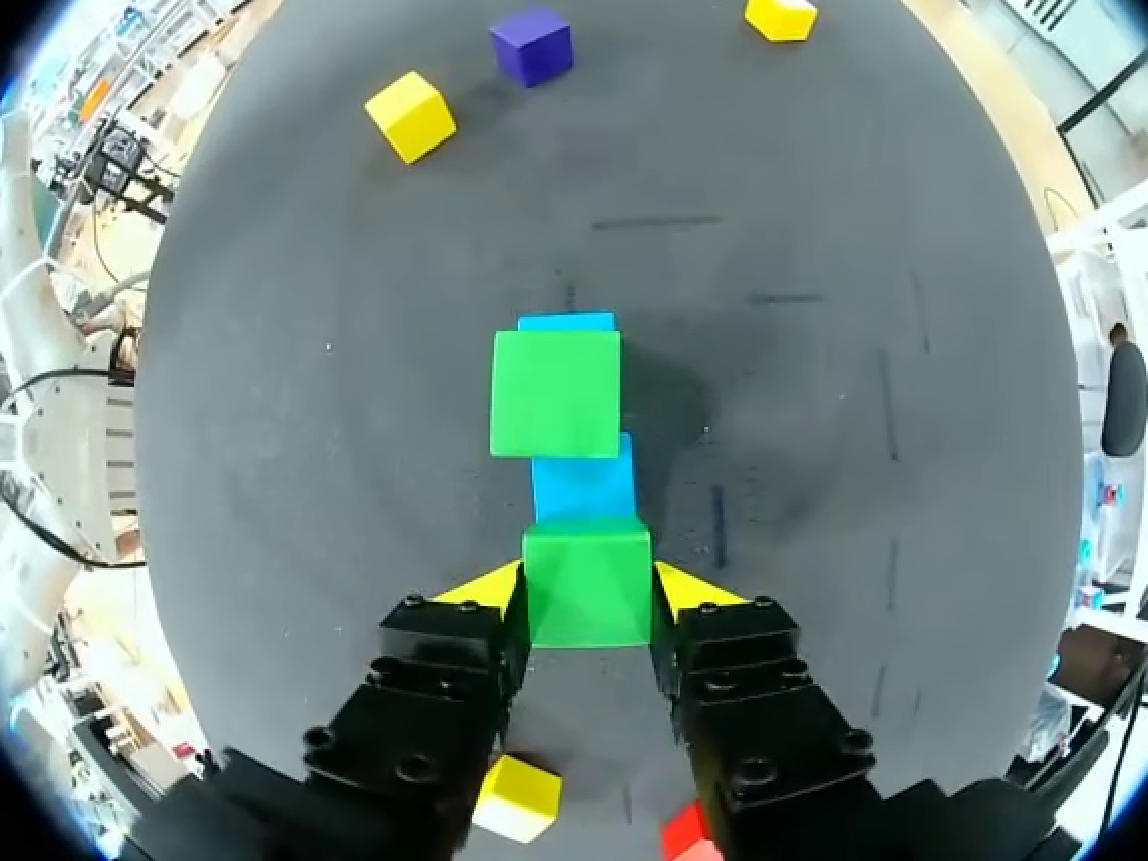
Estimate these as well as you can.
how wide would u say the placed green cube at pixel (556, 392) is 30 millimetres
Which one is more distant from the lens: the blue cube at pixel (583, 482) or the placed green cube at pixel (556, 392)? the blue cube
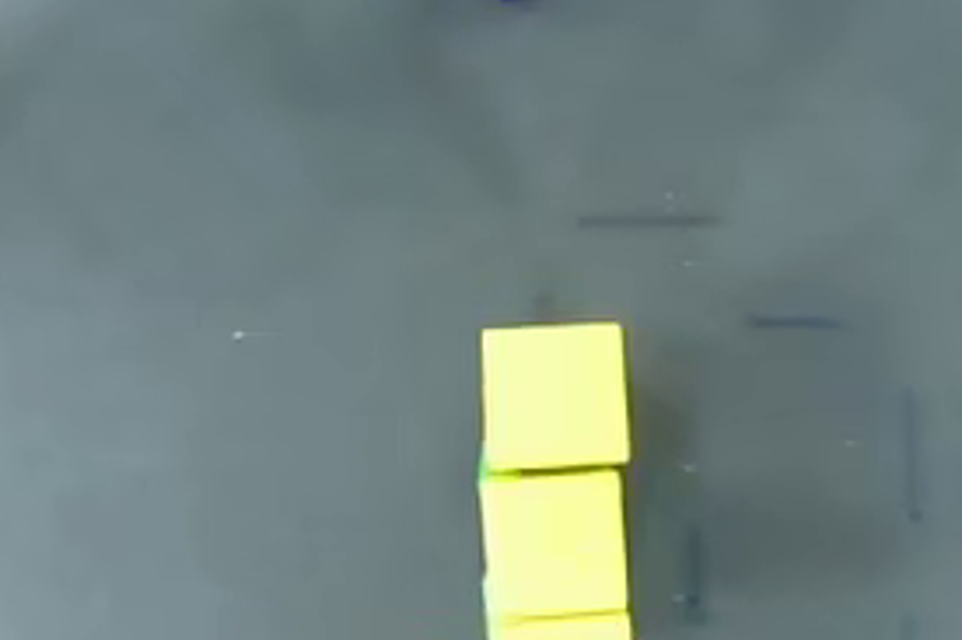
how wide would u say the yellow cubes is 30 millimetres
